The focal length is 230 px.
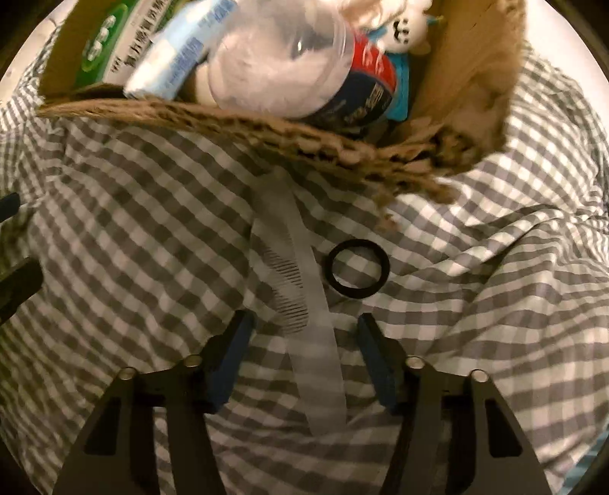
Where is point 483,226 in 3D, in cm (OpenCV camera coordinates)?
(13.6, -2.1, 13.9)

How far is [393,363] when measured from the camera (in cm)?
8.4

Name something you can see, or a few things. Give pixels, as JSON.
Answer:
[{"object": "clear comb", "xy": [305, 324]}, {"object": "cardboard box", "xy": [267, 126]}, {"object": "checked cloth", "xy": [152, 229]}, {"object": "black ring", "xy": [358, 269]}]

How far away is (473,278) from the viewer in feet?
0.428

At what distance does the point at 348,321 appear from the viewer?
0.433 feet

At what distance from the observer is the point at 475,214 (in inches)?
5.50

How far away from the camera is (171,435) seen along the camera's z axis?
0.142 feet

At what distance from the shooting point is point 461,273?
0.431ft

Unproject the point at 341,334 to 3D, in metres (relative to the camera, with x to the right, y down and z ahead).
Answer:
(0.022, 0.046, 0.128)

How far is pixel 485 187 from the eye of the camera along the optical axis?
0.431ft

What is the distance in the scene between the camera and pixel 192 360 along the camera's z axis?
7.6cm
